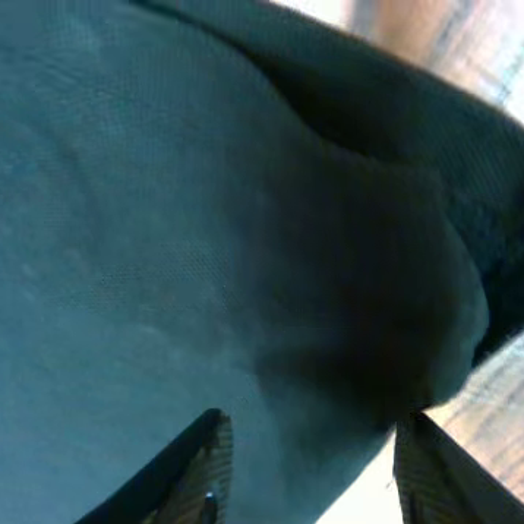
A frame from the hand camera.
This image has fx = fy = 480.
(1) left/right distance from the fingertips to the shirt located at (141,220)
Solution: 1.3 in to the left
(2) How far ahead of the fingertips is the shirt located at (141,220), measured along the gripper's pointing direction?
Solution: 0.7 in
